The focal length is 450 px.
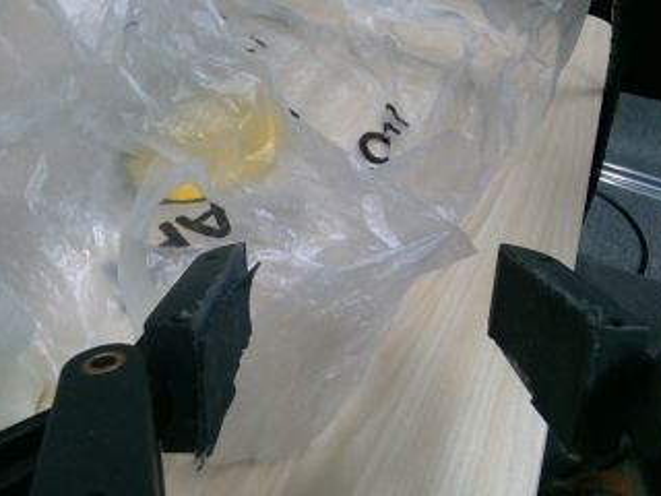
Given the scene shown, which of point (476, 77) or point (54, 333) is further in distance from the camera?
point (476, 77)

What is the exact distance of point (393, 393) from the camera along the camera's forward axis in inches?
7.10

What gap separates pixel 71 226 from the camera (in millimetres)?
195

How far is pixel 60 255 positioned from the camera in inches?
7.33

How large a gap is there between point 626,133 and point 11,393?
5.194 feet

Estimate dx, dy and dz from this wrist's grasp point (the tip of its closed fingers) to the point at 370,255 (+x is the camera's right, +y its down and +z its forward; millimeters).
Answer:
(9, -4, 103)

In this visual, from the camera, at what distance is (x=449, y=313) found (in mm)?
204

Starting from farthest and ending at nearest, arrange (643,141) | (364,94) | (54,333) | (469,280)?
1. (643,141)
2. (364,94)
3. (469,280)
4. (54,333)

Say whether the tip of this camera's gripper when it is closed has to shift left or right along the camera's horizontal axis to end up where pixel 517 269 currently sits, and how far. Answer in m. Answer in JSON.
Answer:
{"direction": "right", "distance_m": 0.028}

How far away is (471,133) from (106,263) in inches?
8.76

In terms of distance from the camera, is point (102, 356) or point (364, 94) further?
point (364, 94)

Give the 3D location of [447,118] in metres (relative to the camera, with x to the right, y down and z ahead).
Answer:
(0.077, -0.085, 0.293)

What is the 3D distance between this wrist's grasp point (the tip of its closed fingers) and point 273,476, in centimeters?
9.4

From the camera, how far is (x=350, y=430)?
171 mm

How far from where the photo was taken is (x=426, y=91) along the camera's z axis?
30.9 centimetres

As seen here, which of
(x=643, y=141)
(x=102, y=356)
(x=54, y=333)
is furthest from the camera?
(x=643, y=141)

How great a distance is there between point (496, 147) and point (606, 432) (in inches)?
9.06

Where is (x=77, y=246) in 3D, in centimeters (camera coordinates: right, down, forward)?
(-10.8, 0.0, 19.2)

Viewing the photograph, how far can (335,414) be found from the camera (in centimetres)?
17.5

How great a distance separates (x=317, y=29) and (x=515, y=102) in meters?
0.17

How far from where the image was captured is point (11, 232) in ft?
0.59

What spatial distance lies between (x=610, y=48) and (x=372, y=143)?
8.76 inches

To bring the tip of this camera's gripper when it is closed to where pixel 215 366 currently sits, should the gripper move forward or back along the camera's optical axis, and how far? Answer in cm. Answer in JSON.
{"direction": "back", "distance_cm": 3.5}

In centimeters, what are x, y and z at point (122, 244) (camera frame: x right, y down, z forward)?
(-9.2, -0.1, 19.9)

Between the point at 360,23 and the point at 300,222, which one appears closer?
the point at 300,222

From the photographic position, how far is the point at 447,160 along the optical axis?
26.4 cm

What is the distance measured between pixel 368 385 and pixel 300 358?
3.0cm
